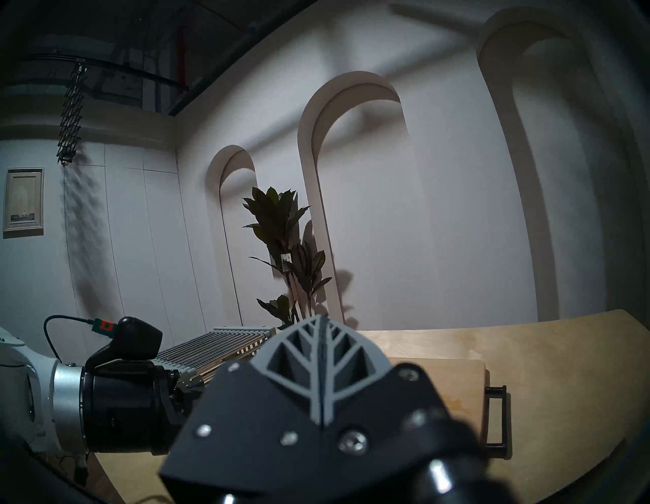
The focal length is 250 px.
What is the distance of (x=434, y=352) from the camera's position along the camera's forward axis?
1.486ft

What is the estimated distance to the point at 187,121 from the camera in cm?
262.4

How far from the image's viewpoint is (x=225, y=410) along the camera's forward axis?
6.2 cm

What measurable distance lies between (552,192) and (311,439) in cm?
176.7

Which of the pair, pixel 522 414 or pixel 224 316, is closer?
pixel 522 414

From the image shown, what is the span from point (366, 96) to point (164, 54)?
314.2cm

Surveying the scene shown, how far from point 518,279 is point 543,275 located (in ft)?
0.812

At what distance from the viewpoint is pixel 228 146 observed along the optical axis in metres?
2.296

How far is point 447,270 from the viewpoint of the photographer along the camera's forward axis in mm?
1388

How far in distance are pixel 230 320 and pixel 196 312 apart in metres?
0.430

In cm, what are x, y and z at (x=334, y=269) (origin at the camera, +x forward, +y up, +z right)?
(199.9, -13.1, 10.3)

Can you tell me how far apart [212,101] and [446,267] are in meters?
2.660

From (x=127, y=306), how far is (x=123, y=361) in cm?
251.7

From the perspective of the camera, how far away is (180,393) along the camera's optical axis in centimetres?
20.2

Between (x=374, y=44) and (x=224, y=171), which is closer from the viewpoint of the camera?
(x=374, y=44)

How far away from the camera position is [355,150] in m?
1.804

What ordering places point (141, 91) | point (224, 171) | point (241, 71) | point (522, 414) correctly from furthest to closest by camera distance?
point (141, 91), point (224, 171), point (241, 71), point (522, 414)

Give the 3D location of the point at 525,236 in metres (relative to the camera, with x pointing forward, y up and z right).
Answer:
(1.149, 0.085, 1.052)

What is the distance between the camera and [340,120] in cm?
184.9

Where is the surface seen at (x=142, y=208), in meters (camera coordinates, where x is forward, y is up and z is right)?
(2.342, 0.452, -1.833)

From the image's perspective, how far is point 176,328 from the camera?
2416 millimetres

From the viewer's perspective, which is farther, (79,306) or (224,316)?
(224,316)

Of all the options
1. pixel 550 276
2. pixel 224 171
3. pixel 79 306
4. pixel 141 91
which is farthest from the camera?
pixel 141 91
